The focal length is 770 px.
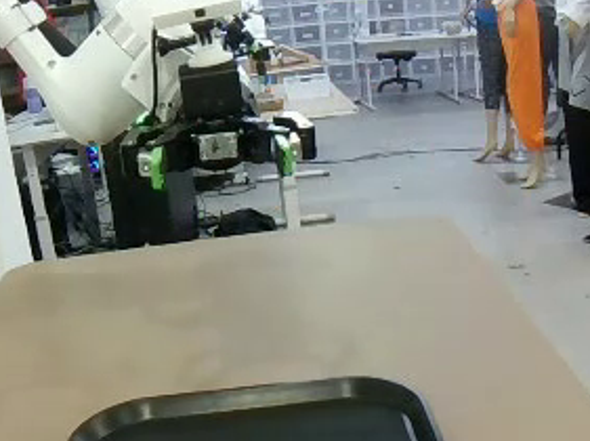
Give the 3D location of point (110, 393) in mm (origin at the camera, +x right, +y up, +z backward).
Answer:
(-151, -142, -604)

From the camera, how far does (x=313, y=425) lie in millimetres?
517

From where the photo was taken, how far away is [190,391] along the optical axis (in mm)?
592

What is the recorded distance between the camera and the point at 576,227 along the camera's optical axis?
3489 millimetres

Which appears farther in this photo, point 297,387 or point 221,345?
point 221,345

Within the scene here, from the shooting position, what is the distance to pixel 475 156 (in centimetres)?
500.1

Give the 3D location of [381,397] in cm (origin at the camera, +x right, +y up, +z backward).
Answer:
(6.3, -12.5, -53.3)

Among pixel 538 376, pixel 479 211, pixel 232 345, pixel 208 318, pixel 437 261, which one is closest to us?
pixel 538 376

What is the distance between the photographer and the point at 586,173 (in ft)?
11.765

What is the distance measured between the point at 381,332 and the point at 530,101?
12.482 ft

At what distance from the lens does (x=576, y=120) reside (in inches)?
139.61

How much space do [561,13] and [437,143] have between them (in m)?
1.892

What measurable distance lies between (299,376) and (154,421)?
0.394ft

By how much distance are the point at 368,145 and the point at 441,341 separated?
4880 millimetres

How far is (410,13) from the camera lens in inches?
229.95

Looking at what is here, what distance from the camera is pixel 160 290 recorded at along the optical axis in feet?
2.698

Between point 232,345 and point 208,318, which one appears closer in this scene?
point 232,345

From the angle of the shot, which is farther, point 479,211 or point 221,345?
point 479,211

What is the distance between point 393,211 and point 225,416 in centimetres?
357.5

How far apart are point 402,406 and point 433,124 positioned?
18.106 ft

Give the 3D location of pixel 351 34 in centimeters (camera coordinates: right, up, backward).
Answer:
(45.5, 144.5, -584.7)

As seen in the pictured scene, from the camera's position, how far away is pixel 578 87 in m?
3.486

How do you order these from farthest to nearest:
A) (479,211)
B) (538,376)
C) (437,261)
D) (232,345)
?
(479,211), (437,261), (232,345), (538,376)
